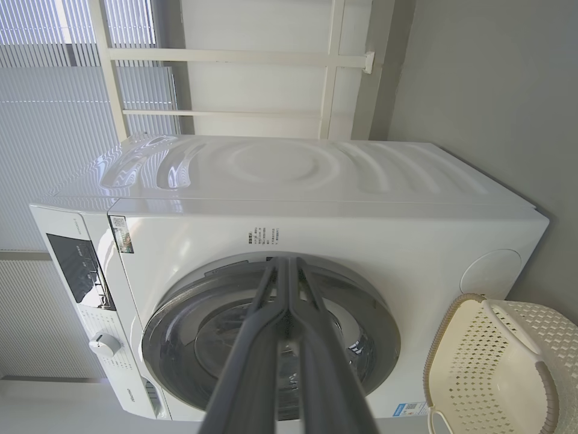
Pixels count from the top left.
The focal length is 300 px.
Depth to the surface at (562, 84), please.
47.0 cm.

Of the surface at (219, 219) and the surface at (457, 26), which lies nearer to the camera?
The surface at (219, 219).

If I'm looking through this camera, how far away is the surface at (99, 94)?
105.8 cm.

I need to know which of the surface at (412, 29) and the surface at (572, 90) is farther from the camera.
The surface at (412, 29).

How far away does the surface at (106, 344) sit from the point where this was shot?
51.0 cm.

